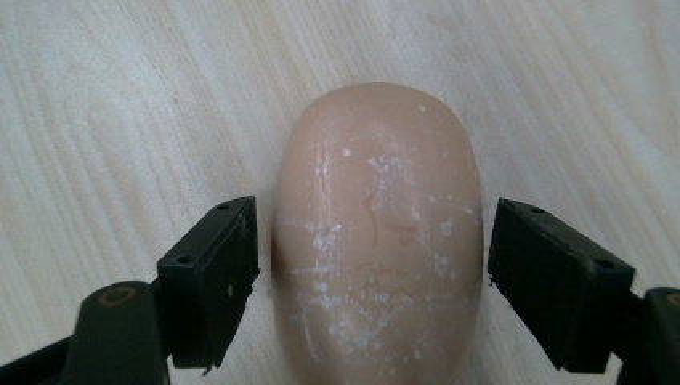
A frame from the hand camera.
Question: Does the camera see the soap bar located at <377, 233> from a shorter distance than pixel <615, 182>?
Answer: yes

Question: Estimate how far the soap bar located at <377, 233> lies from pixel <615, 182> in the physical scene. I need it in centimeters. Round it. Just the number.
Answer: 9

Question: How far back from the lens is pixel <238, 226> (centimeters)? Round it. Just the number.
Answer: 8

